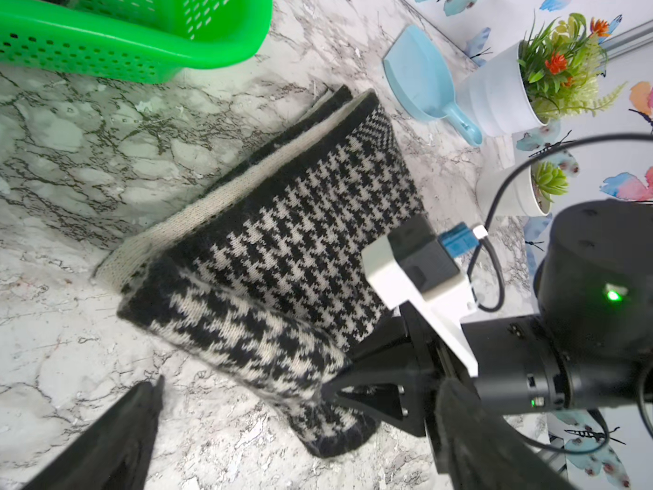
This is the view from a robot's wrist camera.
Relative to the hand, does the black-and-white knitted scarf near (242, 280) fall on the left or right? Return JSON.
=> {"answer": "left"}
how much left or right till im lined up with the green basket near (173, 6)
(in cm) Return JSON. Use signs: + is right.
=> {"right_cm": -10.0}
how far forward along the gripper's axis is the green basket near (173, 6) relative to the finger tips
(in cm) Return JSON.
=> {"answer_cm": 24.9}
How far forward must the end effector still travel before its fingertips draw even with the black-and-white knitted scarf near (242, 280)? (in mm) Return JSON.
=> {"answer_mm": 144}
